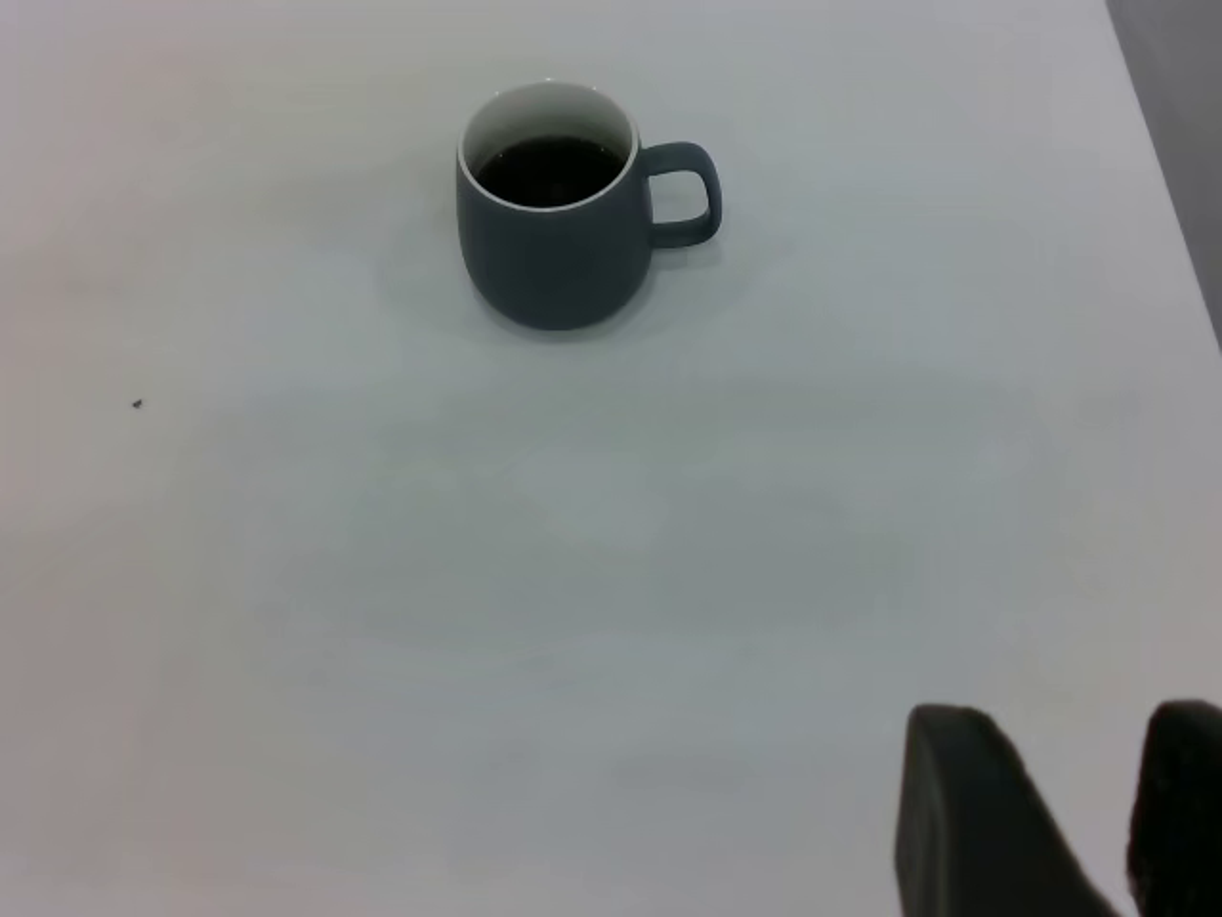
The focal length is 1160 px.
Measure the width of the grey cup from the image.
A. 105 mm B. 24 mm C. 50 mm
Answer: A
